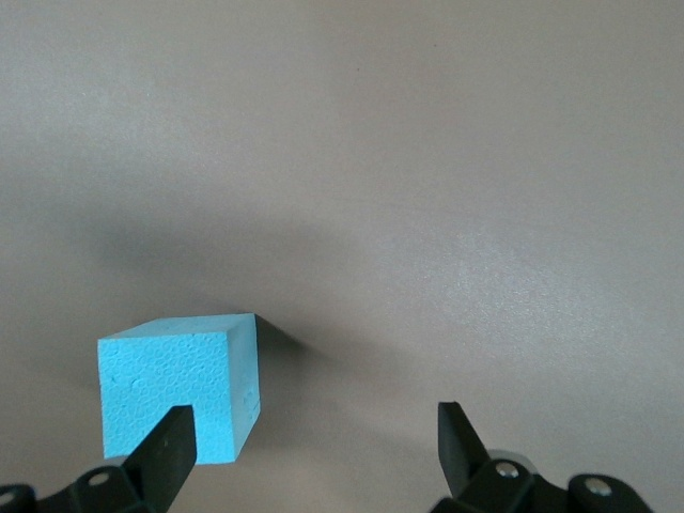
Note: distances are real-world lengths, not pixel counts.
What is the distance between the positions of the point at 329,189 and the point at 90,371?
0.583ft

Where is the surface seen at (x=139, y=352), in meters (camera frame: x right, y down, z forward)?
(-0.092, 0.042, 0.184)

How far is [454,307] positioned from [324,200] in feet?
0.32

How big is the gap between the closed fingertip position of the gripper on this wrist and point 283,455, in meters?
0.10

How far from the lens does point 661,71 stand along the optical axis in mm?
241

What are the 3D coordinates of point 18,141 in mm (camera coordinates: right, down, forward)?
(-194, -70, 244)

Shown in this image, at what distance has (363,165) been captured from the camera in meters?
0.24

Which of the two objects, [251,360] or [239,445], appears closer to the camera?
[239,445]

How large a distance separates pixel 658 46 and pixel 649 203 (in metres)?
0.09

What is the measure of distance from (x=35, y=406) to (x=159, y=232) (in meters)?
0.13

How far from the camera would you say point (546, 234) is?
0.24 meters

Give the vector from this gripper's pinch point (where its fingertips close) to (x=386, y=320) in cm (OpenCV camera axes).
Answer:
(3.5, -2.4, 7.8)

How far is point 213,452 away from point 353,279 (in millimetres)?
114

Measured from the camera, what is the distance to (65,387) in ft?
0.80

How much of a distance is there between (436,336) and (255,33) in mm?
208

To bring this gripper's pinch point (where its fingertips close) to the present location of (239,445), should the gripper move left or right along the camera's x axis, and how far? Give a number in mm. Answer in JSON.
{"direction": "left", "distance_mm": 39}

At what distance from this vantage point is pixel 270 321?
24.3 centimetres

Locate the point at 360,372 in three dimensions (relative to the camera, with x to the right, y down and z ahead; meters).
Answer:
(0.009, 0.067, 0.242)

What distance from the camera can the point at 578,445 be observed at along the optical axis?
240 millimetres

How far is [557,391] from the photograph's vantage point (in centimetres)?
24.0

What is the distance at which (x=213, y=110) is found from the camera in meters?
0.24

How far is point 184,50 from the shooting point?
24.4 centimetres

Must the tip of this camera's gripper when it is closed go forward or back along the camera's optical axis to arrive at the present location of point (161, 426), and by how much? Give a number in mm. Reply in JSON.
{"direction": "back", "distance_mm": 34}

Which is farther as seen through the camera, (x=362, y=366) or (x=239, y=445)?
(x=362, y=366)
